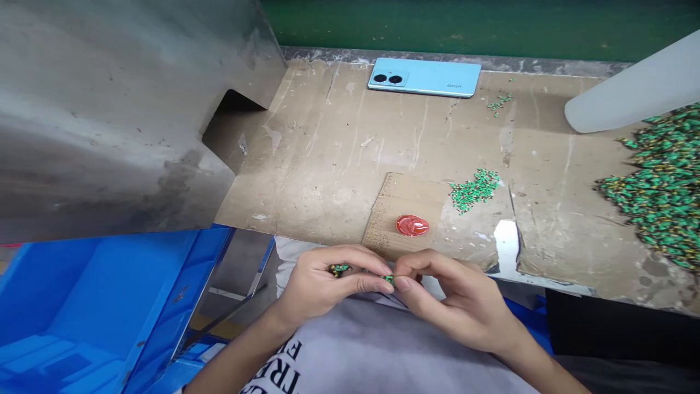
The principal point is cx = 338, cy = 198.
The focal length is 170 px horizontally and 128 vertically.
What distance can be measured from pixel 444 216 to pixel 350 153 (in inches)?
7.21

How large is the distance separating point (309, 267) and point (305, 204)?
12.6 cm

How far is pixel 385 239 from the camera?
237 millimetres

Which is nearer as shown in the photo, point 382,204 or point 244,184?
point 382,204

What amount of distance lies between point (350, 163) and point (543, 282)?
1.065 ft

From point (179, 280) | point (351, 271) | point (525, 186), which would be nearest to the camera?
point (351, 271)

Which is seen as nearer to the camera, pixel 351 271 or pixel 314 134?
pixel 351 271

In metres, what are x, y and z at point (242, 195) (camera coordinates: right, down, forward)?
(-0.154, -0.006, 0.274)

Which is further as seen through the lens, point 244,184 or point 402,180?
point 244,184

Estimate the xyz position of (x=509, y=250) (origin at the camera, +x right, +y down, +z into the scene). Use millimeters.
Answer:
(224, 91, 225)

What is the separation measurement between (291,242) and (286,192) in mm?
172

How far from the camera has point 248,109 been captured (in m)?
0.30

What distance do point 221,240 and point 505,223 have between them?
62.3cm

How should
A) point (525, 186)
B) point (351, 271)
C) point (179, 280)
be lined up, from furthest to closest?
point (179, 280) → point (525, 186) → point (351, 271)

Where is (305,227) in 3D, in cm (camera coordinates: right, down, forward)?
(-5.0, 5.7, 25.5)

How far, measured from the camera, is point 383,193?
9.81 inches

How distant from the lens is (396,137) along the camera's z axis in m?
0.27

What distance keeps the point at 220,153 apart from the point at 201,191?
108mm

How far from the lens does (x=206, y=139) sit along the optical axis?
0.30 m

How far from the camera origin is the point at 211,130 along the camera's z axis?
30.2 centimetres

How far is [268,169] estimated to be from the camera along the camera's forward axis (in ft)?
0.91

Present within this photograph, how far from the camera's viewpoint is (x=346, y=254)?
0.503 feet

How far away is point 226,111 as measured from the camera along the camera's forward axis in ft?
1.00
